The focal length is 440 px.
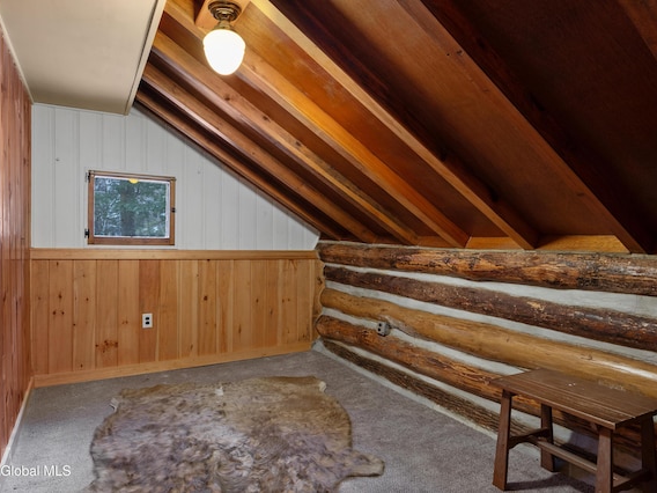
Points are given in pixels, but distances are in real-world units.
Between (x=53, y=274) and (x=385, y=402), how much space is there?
292cm

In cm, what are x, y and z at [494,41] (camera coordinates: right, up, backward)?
(62, 77, -167)

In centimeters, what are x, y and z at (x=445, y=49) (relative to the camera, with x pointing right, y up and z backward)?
(44, 73, -165)

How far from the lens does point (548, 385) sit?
212cm

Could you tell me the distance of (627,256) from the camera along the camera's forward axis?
220cm

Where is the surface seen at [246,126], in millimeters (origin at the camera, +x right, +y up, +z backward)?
(-590, 866, -3204)

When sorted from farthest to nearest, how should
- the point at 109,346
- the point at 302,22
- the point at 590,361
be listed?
the point at 109,346 → the point at 590,361 → the point at 302,22

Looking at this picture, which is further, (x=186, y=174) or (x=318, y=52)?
(x=186, y=174)

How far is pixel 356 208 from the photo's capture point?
3.78 m

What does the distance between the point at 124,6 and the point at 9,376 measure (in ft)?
6.87

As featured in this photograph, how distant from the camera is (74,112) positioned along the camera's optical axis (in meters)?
3.74

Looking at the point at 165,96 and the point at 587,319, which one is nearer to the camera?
the point at 587,319

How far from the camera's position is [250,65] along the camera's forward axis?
7.90ft

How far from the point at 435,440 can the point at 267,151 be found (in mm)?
2411

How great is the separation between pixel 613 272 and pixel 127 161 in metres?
3.76

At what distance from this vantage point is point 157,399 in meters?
3.31

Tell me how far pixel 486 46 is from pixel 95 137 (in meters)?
3.39

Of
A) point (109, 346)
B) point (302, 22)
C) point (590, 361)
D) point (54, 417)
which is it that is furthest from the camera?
point (109, 346)

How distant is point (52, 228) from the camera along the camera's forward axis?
12.1 feet

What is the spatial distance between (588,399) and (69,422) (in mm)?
3028

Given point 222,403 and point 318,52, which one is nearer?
point 318,52

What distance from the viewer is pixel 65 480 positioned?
87.6 inches

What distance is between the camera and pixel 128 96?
3357mm
